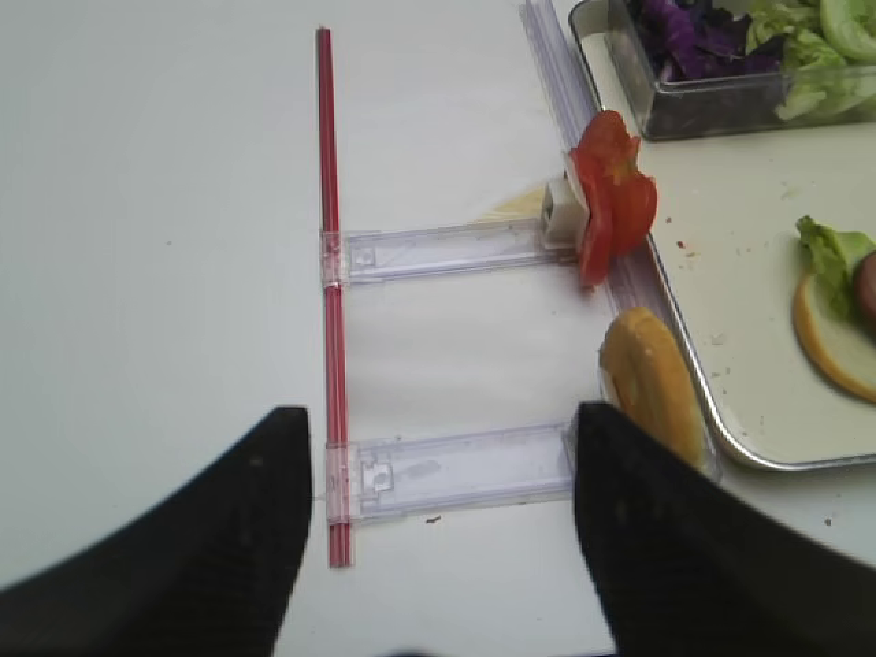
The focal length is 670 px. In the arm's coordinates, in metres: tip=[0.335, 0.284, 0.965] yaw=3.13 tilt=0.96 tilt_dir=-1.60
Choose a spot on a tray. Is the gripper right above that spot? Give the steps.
Tray: at (734, 192)
Where the gripper would land: (428, 624)
Error right in the picture ≈ 0.192 m
Error up in the picture ≈ 0.243 m
Picture right, in the arm's axes = (cos(yaw), sin(yaw)) = (cos(3.13), sin(3.13)) = (-1.000, 0.012)
Picture up, in the arm's axes = (-sin(yaw), cos(yaw)) = (-0.012, -1.000)
Move = error right × picture right + error up × picture up = 0.192 × (-1.000, 0.012) + 0.243 × (-0.012, -1.000) = (-0.195, -0.241) m
Goal = tip + move = (0.335, 0.284) + (-0.195, -0.241) = (0.140, 0.043) m
Length of the move = √((-0.195)² + (-0.241)²) = 0.310 m
Lined up (within 0.02 m)? 0.310 ≥ 0.02, so no
